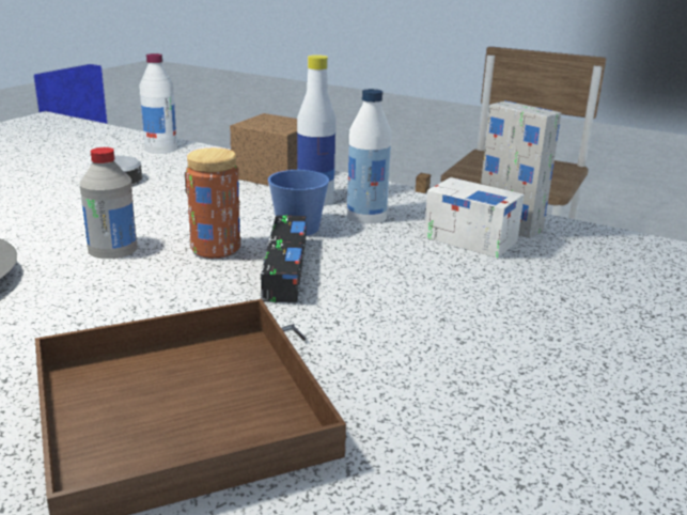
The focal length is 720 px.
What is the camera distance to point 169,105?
4.424 ft

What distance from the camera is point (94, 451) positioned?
1.982 feet

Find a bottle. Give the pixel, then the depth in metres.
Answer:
[317,126], 1.087 metres

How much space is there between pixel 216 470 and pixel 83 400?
18.0cm

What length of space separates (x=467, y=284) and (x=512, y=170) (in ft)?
0.728

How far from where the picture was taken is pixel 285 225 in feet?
3.180

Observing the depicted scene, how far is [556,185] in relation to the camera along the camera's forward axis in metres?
2.429

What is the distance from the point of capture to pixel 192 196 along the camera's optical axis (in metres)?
0.922

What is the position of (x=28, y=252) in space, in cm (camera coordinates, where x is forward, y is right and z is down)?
(95.7, -42.5, -0.6)

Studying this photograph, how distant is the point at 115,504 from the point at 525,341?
0.458 meters

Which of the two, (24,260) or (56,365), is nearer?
(56,365)

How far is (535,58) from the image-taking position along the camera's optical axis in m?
2.571

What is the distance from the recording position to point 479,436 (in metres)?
0.644

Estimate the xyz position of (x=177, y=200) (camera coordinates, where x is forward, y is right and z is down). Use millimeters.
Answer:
(1151, -268, -92)

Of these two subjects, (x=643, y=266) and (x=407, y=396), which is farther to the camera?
(x=643, y=266)

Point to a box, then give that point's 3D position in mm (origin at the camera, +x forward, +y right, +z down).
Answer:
(264, 146), at (1199, -133, -186)

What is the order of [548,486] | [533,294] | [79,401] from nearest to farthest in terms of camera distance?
[548,486] < [79,401] < [533,294]

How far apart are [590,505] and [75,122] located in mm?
1363

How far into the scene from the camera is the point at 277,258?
87.7 centimetres
